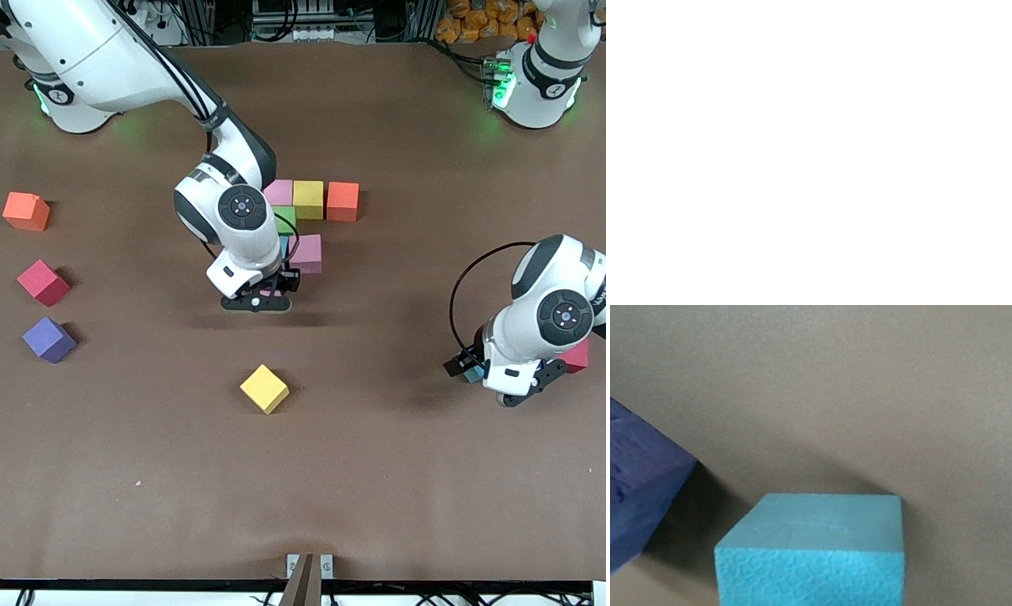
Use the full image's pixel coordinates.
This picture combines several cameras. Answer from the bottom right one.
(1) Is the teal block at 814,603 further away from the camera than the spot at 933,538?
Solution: no
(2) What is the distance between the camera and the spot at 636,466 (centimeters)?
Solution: 16.4 centimeters
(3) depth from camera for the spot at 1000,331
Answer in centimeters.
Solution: 16.4 centimeters
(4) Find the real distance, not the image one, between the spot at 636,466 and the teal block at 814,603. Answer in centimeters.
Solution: 8.2 centimeters
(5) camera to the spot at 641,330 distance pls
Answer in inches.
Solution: 7.5 inches
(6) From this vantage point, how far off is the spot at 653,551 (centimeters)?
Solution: 21.0 centimeters
